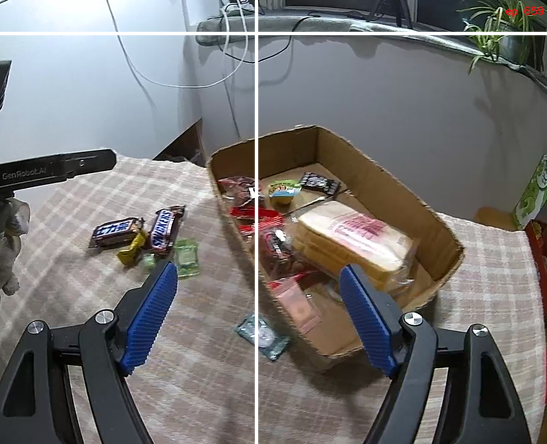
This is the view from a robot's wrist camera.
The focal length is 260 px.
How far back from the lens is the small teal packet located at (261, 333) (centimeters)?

roughly 21.1 cm

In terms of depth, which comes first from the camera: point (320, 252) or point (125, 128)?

point (320, 252)

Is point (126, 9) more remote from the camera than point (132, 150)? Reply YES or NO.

NO

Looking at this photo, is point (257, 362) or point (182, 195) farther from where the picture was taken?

point (182, 195)

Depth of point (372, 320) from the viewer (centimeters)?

roughly 8.1 cm

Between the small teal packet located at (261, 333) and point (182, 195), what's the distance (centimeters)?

roughly 21.6 cm

